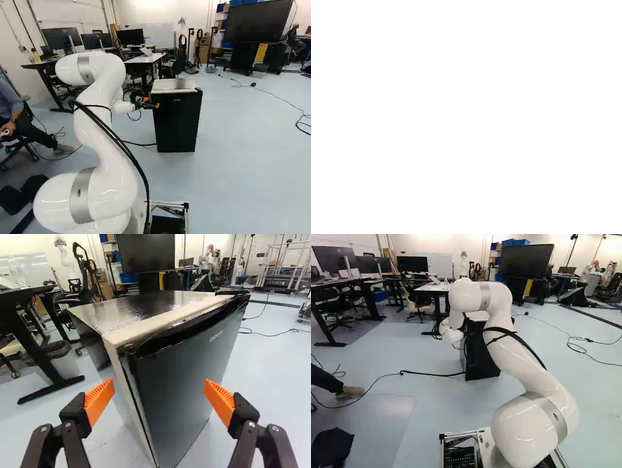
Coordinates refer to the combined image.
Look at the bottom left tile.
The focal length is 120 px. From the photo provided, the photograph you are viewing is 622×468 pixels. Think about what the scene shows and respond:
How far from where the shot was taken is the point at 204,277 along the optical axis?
460.7 cm

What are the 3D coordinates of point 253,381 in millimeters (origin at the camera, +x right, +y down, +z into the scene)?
(879, 239, 1081)

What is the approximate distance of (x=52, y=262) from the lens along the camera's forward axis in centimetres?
326.1

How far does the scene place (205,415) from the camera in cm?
64.2

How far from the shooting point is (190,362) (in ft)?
0.81

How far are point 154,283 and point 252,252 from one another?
7.39 metres

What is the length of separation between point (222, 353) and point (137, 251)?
4.19 m

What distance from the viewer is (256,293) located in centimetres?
442.2

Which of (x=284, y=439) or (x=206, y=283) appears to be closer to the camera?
(x=284, y=439)

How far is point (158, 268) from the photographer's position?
3.44m

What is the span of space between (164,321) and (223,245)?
10.02 m

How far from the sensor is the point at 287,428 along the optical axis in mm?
740

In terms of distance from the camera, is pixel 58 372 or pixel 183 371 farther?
pixel 58 372

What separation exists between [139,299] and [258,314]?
323.7 centimetres

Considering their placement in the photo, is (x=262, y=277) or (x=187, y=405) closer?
(x=187, y=405)

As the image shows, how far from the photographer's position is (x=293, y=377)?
1098mm

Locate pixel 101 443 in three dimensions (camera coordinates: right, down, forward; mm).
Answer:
(-380, 558, 740)
